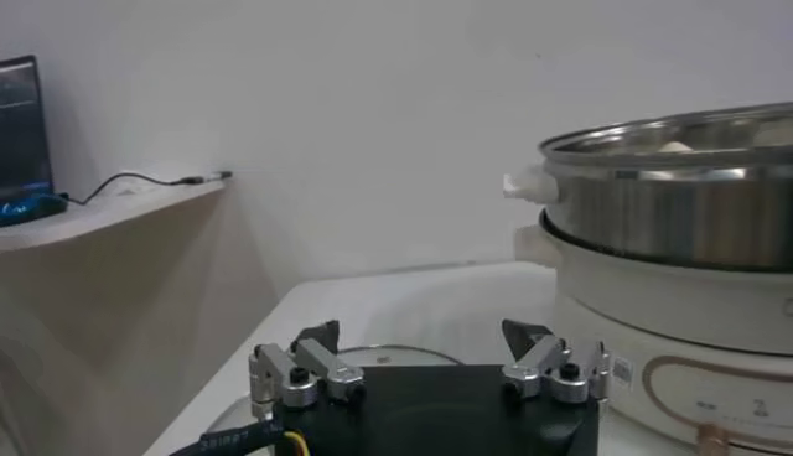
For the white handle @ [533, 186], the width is 4.7 centimetres.
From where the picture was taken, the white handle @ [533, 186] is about 34.4 centimetres away.
